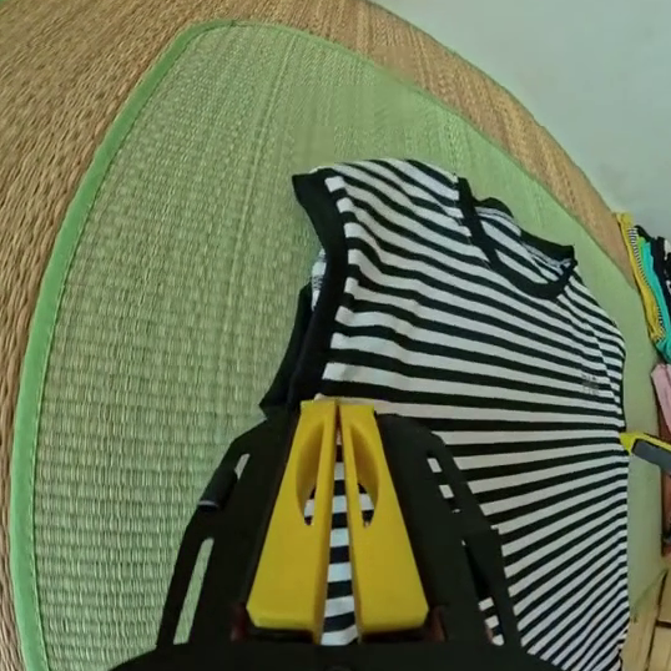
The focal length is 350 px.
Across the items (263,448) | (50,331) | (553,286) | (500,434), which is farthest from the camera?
(553,286)

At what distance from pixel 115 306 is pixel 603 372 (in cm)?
56.3

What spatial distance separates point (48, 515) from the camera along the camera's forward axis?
112mm

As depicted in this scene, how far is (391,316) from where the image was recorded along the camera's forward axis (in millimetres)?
232

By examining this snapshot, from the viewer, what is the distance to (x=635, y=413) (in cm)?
50.3

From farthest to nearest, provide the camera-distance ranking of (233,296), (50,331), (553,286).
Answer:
(553,286)
(233,296)
(50,331)

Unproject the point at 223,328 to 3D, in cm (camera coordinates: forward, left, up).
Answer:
(18.6, 6.0, 0.5)

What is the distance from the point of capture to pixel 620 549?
34.2cm

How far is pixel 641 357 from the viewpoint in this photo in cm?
61.1

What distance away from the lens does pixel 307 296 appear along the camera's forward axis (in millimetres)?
213

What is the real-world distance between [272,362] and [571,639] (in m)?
0.453

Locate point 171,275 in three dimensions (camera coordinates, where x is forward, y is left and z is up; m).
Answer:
(0.180, 0.088, 0.036)

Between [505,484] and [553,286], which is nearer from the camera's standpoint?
[505,484]

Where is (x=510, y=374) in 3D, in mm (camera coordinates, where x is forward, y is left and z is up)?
(301, -163, -31)

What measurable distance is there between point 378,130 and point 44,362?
0.326 m

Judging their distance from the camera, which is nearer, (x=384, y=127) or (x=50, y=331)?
(x=50, y=331)

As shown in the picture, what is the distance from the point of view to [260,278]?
0.206 meters

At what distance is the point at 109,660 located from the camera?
95mm

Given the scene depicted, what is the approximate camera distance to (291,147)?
0.828 feet

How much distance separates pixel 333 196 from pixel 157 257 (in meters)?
0.116

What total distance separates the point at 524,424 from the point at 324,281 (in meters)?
0.233

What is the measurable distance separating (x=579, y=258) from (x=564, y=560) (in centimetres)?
46.4

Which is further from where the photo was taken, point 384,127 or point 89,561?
point 384,127
